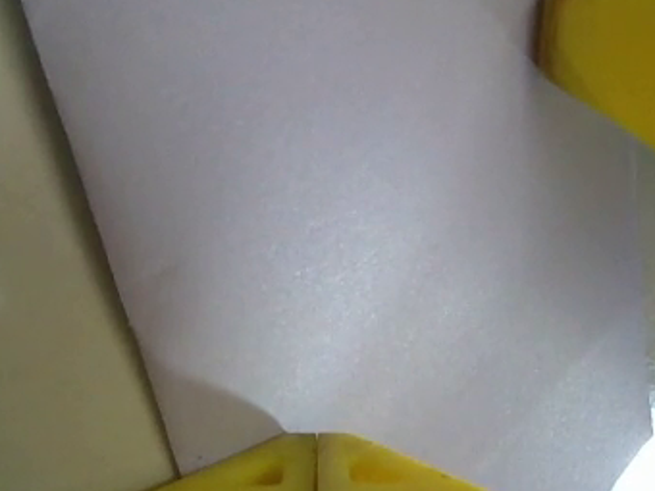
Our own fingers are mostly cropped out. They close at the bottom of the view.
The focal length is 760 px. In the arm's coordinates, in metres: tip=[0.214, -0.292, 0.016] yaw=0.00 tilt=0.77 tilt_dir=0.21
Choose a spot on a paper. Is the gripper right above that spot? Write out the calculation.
Paper: pixel (322, 118)
Going straight down, the gripper lands at: (307, 469)
Error right in the picture: about 0.002 m
Error up in the picture: about 0.045 m
Picture right, in the arm's axes = (cos(yaw), sin(yaw)) = (cos(0.00), sin(0.00)) = (1.000, 0.000)
Picture up, in the arm's axes = (-sin(yaw), cos(yaw)) = (0.000, 1.000)
Move = error right * picture right + error up * picture up = 0.002 * (1.000, 0.000) + 0.045 * (0.000, 1.000) = (0.002, 0.045) m
Goal = tip + move = (0.214, -0.292) + (0.002, 0.045) = (0.216, -0.247) m
Length of the move = sqrt(0.002^2 + 0.045^2) = 0.045 m
Lined up (within 0.02 m)? 0.045 >= 0.02, so no
